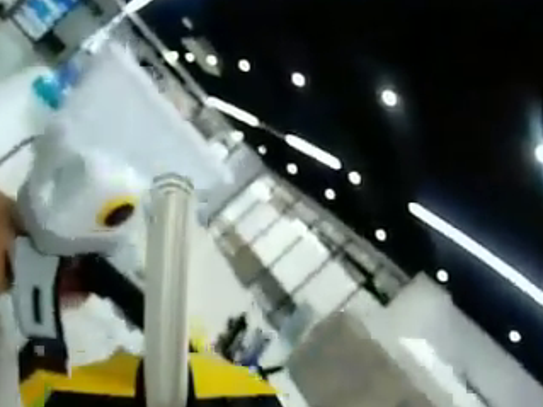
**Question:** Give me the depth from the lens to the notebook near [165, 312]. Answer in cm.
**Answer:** Its depth is about 8.5 cm.

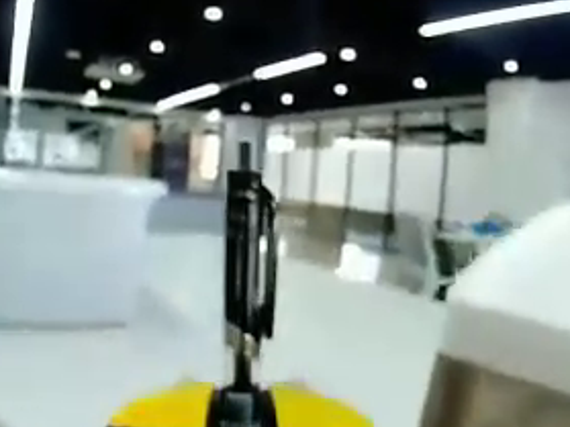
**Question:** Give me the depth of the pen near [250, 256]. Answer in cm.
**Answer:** Its depth is about 11.5 cm.

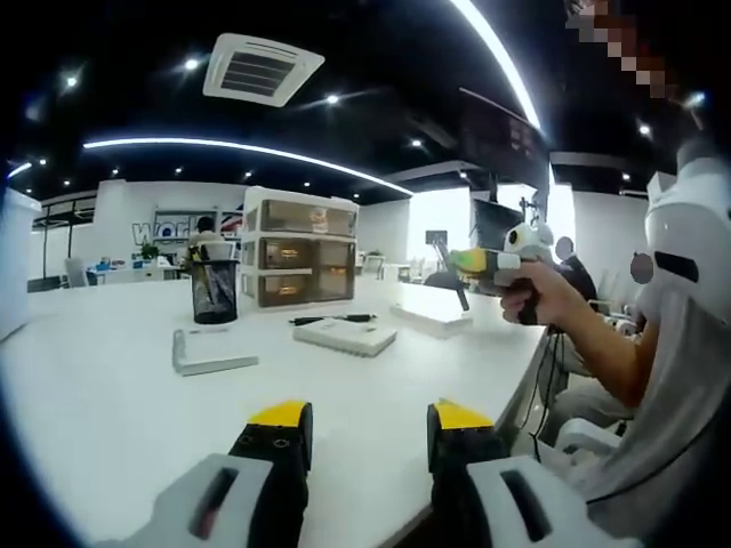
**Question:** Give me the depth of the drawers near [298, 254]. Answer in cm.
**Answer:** Its depth is about 45.4 cm.

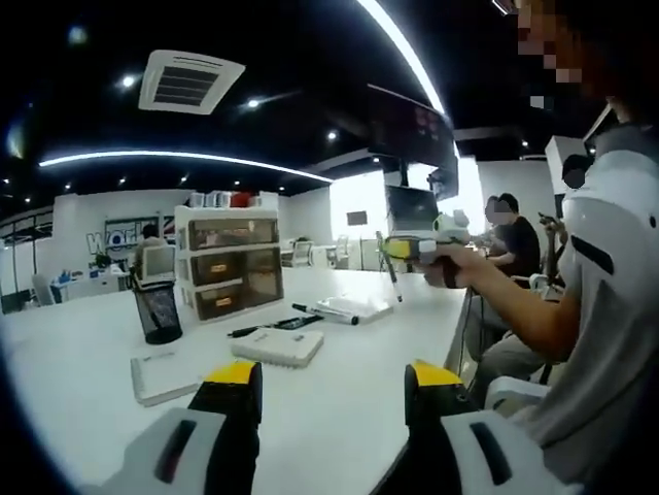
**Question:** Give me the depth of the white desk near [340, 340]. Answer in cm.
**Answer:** Its depth is about 30.6 cm.

